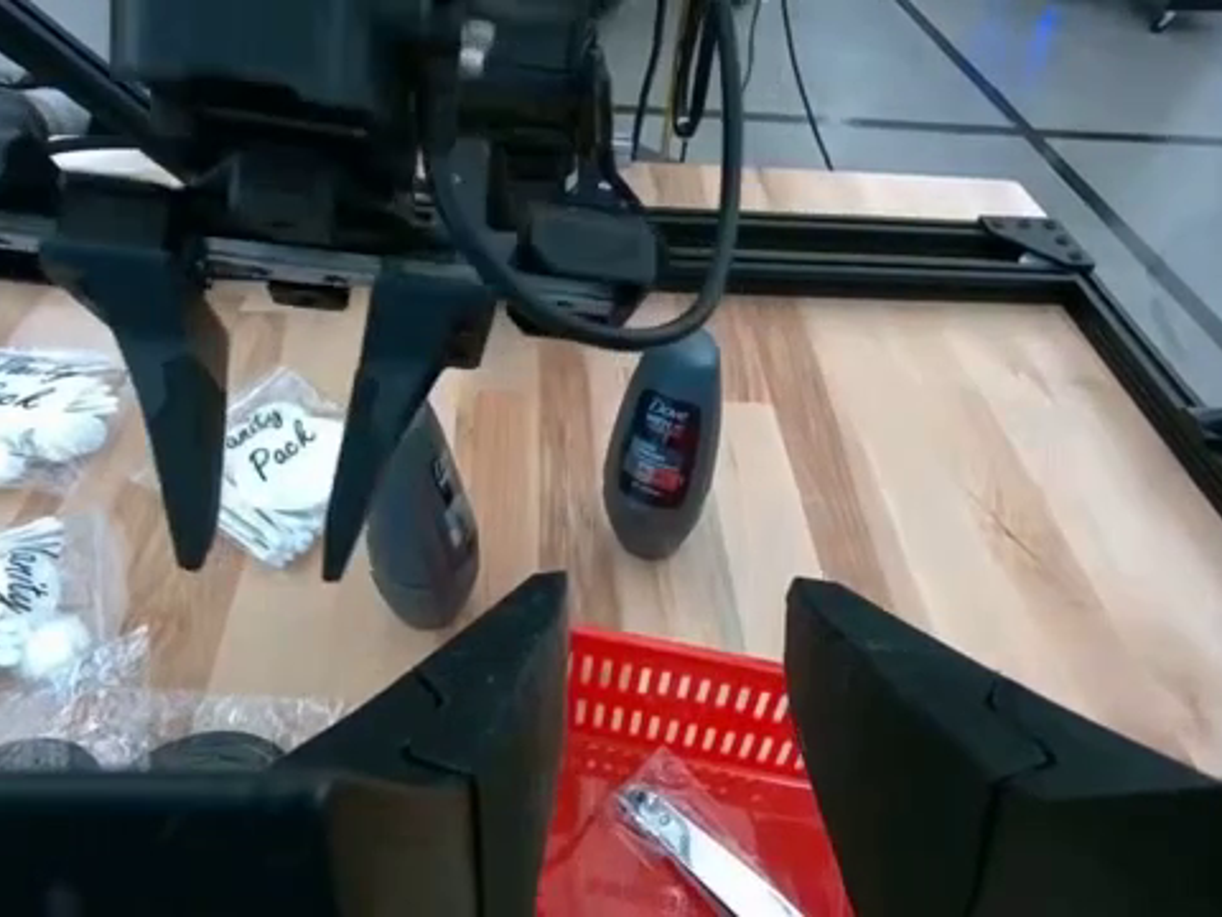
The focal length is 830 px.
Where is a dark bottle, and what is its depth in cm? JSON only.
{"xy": [668, 421], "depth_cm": 33.1}
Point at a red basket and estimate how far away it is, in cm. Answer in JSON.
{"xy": [681, 699], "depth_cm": 29.6}
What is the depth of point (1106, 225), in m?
2.58
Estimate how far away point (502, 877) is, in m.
0.07
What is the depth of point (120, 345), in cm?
19.2
